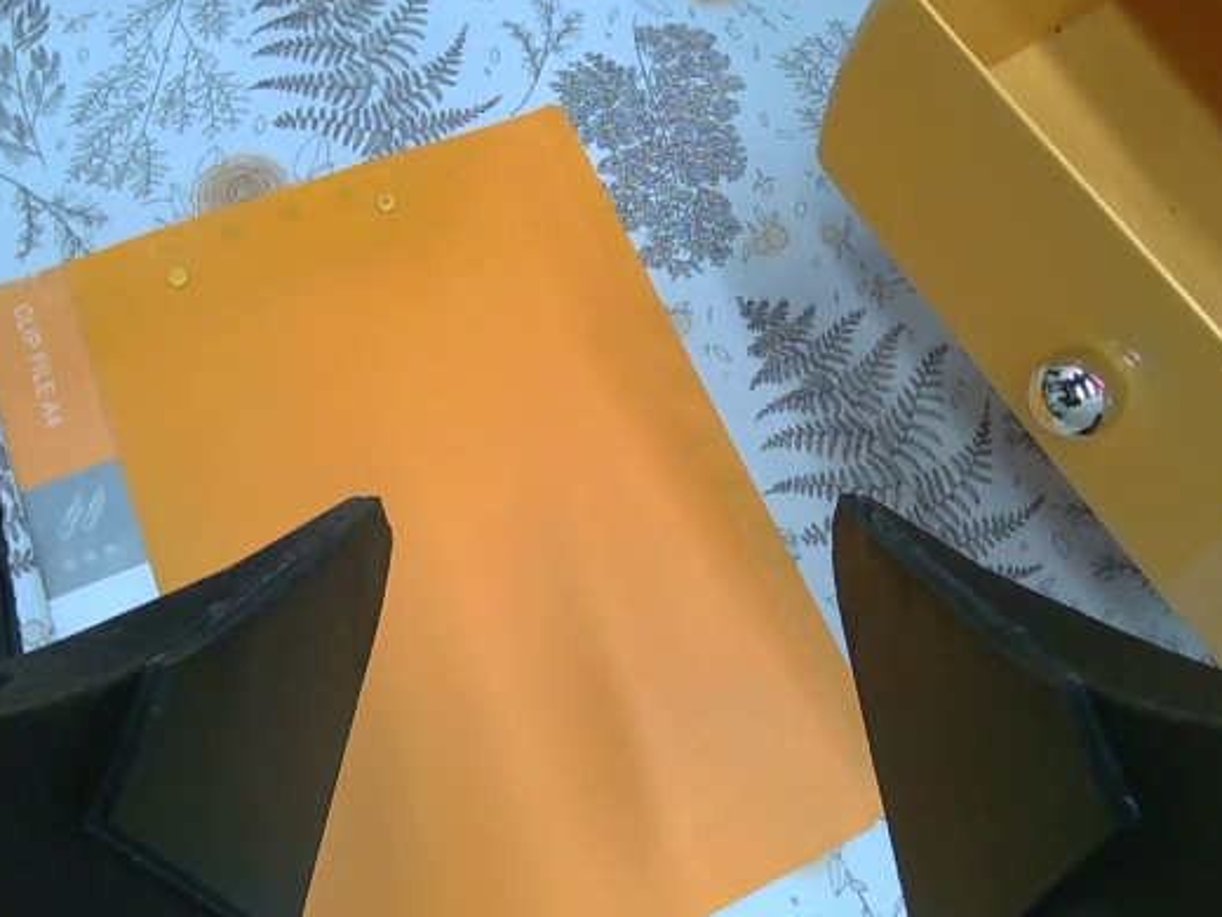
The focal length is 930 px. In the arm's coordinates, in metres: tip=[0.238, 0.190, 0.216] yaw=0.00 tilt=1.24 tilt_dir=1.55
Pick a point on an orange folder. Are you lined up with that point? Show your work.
Orange folder: pixel (607, 737)
Going straight down, the gripper lands at: (578, 651)
Error right in the picture ~ 0.011 m
Error up in the picture ~ -0.029 m
Picture right, in the arm's axes = (cos(yaw), sin(yaw)) = (cos(0.00), sin(0.00)) = (1.000, 0.000)
Picture up, in the arm's axes = (-sin(yaw), cos(yaw)) = (0.000, 1.000)
Move = error right * picture right + error up * picture up = 0.011 * (1.000, 0.000) + (-0.029) * (0.000, 1.000) = (0.011, -0.029) m
Goal = tip + move = (0.238, 0.190) + (0.011, -0.029) = (0.249, 0.161) m
Distance to move = sqrt(0.011**2 + (-0.029)**2) = 0.031 m
Lined up (within 0.02 m)? 0.031 >= 0.02, so no
